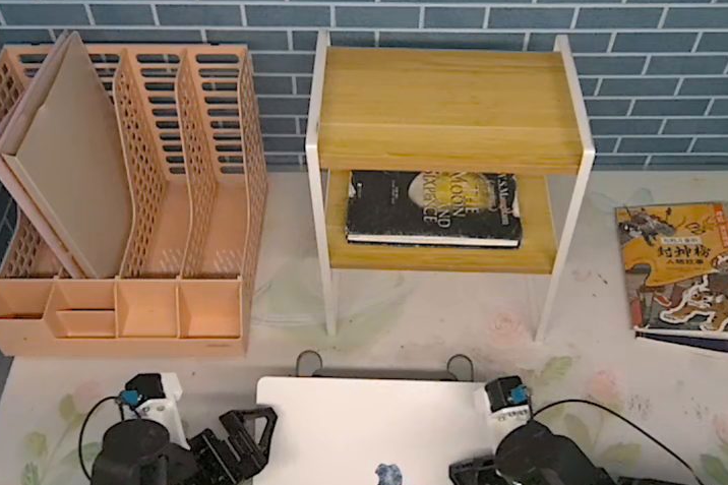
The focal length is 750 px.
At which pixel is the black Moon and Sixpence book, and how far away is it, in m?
(434, 209), 0.941 m
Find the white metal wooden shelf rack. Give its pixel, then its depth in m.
(372, 109), 0.836 m
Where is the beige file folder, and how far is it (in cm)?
(71, 162), 101.2 cm
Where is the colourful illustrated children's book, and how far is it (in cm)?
(687, 270), 108.6 cm
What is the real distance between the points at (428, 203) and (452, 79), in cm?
16.2
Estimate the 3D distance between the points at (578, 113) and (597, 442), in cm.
42.1
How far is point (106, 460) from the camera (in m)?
0.624
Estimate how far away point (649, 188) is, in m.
1.227
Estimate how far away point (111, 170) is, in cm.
103.1
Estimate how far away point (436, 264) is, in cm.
91.1
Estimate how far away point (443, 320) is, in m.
1.045
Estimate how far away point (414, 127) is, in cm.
81.3
